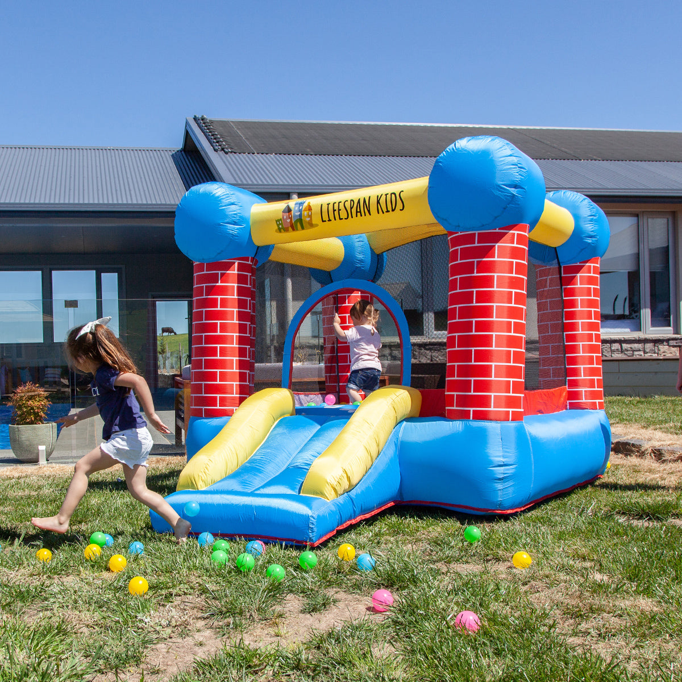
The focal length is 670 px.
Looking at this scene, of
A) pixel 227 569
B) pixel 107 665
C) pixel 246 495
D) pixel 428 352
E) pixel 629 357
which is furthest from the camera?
pixel 629 357

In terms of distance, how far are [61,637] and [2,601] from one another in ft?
2.00

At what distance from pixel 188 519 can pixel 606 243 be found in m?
4.60

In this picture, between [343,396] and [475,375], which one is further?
[343,396]

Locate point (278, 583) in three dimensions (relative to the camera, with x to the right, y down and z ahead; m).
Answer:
(-0.30, 1.18, 3.26)

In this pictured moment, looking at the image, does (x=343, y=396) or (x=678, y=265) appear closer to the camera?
(x=343, y=396)

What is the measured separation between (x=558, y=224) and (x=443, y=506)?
8.69 feet

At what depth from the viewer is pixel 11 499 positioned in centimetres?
571

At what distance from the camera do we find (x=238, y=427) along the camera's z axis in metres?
5.02

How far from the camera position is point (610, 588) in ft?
10.4

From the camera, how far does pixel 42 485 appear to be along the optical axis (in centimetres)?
644

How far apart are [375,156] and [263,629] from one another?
510 inches

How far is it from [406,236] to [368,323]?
0.99 meters

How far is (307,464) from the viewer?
4.79m

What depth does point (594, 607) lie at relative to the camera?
2957mm

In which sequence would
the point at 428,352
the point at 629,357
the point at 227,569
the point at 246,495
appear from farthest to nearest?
1. the point at 629,357
2. the point at 428,352
3. the point at 246,495
4. the point at 227,569

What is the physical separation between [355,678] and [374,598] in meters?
0.70

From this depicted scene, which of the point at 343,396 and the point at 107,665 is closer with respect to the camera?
the point at 107,665

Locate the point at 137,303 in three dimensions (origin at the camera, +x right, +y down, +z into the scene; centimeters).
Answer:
(-262, -48, 866)

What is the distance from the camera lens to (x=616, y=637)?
2.66 meters

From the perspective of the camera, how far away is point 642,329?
1284cm

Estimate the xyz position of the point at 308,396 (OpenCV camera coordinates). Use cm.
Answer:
(-36, 60, 732)

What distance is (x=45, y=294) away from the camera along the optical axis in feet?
50.9
